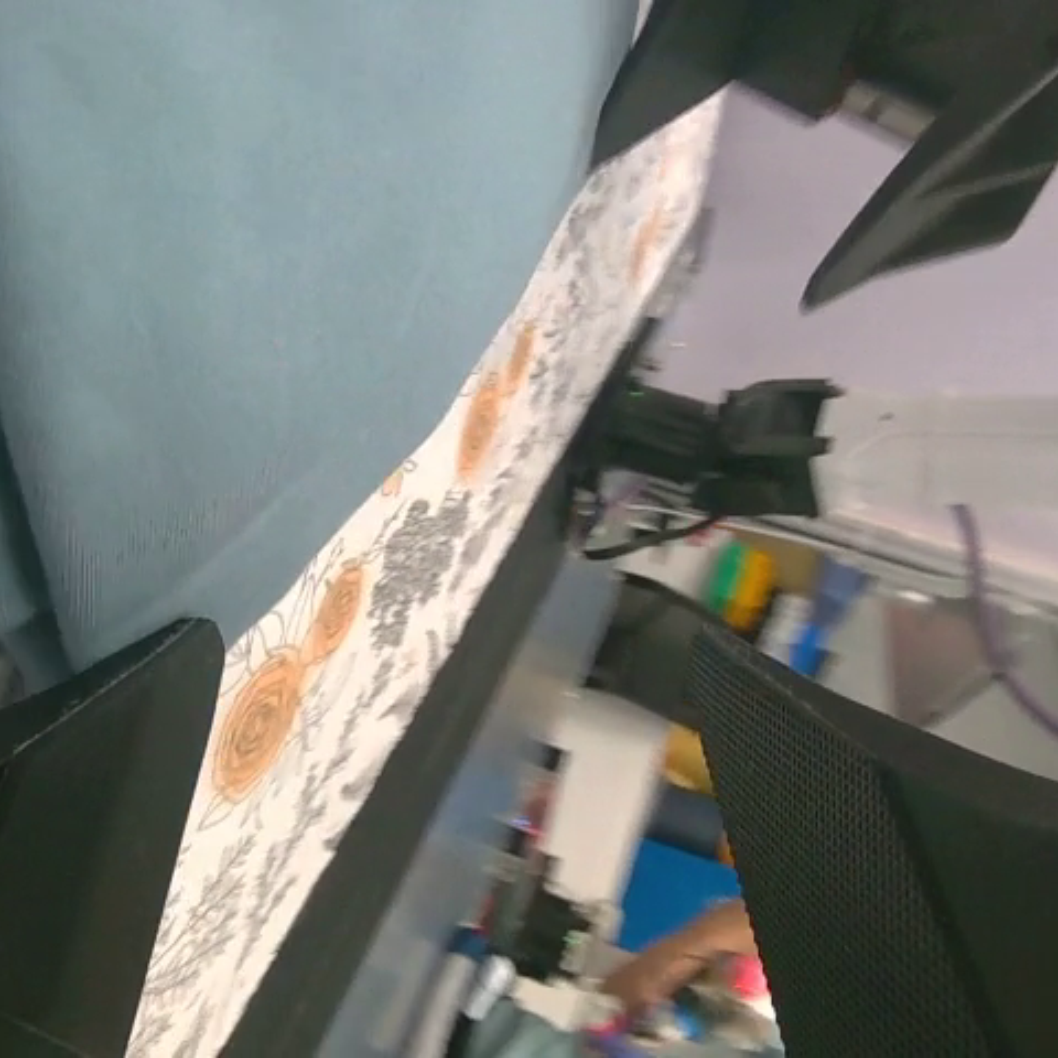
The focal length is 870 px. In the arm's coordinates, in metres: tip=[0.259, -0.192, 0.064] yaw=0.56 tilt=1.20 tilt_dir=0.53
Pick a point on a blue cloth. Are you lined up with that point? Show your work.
Blue cloth: at (58, 320)
Going straight down, the gripper lands at: (231, 566)
Error right in the image ~ -0.015 m
Error up in the image ~ 0.068 m
Image right, in the arm's axes = (cos(yaw), sin(yaw)) = (cos(0.56), sin(0.56)) = (0.847, 0.531)
Image up, in the arm's axes = (-sin(yaw), cos(yaw)) = (-0.531, 0.847)
Move = error right * image right + error up * image up = -0.015 * (0.847, 0.531) + 0.068 * (-0.531, 0.847) = (-0.049, 0.050) m
New position = tip + move = (0.259, -0.192) + (-0.049, 0.050) = (0.210, -0.142) m
Length of the move = sqrt((-0.049)**2 + 0.050**2) = 0.070 m
Lined up (within 0.02 m)? 0.070 >= 0.02, so no
